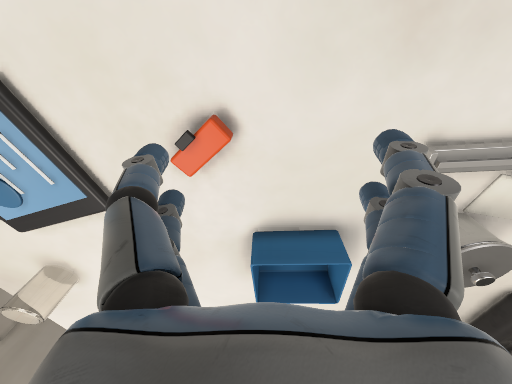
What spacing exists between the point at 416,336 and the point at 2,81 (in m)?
0.572

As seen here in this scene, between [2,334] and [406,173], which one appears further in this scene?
[2,334]

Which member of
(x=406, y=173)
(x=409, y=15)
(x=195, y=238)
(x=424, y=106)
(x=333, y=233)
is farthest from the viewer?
(x=195, y=238)

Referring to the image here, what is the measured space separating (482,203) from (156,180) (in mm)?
635

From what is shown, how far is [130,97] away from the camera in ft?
1.072

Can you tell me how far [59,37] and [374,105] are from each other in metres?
0.496

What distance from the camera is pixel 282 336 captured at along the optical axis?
0.095ft

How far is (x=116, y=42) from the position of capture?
28.4 centimetres

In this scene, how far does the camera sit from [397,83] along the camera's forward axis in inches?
11.82

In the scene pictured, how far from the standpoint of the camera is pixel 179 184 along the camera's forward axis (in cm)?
42.7

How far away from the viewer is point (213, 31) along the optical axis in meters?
0.272

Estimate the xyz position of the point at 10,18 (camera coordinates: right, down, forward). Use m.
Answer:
(-0.349, -0.247, 0.273)

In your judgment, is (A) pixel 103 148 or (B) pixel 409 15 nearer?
(B) pixel 409 15

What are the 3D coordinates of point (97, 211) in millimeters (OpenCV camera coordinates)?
(-373, 46, 451)

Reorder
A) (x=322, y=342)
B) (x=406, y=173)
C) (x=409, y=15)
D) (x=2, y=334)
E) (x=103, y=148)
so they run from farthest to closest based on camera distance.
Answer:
(x=2, y=334)
(x=103, y=148)
(x=409, y=15)
(x=406, y=173)
(x=322, y=342)

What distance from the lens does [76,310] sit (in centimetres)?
82.9

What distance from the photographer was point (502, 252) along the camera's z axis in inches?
14.56

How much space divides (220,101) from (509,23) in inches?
16.19

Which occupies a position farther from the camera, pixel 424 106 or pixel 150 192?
pixel 424 106

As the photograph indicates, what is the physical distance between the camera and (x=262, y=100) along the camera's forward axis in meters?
0.322

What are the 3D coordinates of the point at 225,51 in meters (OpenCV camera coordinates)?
(-0.045, -0.209, 0.285)

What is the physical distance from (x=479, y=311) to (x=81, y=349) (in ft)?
3.798

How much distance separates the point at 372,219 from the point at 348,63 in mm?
284
